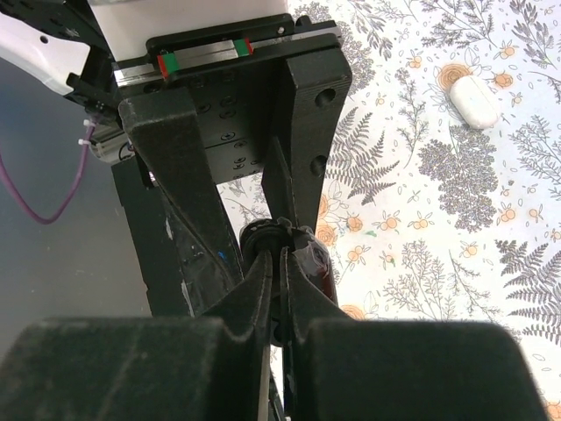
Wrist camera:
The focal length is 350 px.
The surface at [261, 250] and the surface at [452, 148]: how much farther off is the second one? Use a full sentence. The surface at [452, 148] sits deeper in the scene than the surface at [261, 250], by 270 mm.
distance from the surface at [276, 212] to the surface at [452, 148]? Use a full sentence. distance from the surface at [276, 212] to the surface at [452, 148] is roughly 325 mm
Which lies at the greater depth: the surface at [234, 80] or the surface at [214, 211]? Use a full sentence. From the camera's viewpoint, the farther of the surface at [234, 80] and the surface at [214, 211] is the surface at [214, 211].
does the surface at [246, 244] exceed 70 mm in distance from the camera yes
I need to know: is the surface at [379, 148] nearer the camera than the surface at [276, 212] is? no
